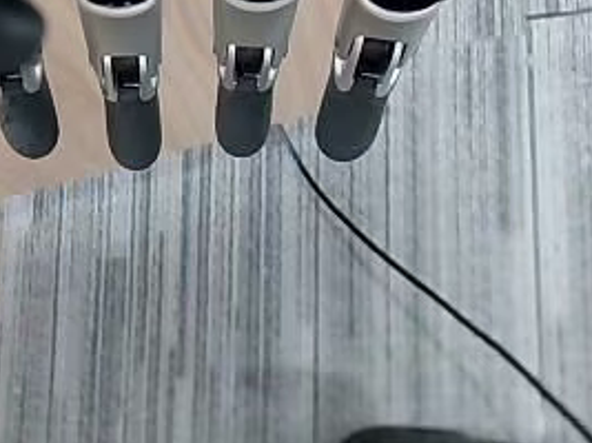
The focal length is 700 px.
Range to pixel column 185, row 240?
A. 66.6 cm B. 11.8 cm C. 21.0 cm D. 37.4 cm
A
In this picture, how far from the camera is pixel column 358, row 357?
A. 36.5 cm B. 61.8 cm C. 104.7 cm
B
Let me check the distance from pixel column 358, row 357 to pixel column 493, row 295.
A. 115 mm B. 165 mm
A
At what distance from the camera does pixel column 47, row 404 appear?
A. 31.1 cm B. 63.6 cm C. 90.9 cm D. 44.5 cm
B
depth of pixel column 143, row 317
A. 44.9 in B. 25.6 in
B
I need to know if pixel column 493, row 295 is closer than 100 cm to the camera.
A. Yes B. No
A
